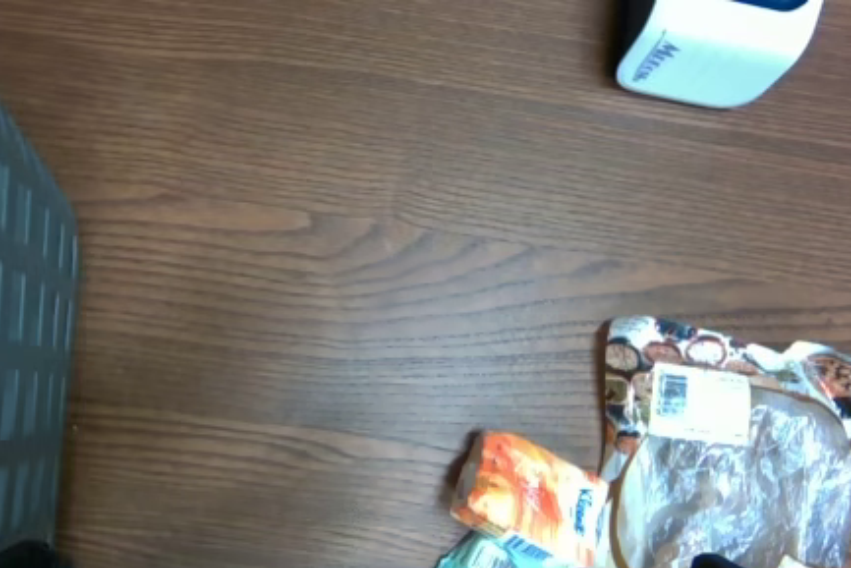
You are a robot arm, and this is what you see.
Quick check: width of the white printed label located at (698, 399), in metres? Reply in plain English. The white printed label located at (698, 399) measures 0.050 metres across.
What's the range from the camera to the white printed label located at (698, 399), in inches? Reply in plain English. The distance from the camera to the white printed label located at (698, 399) is 13.5 inches.
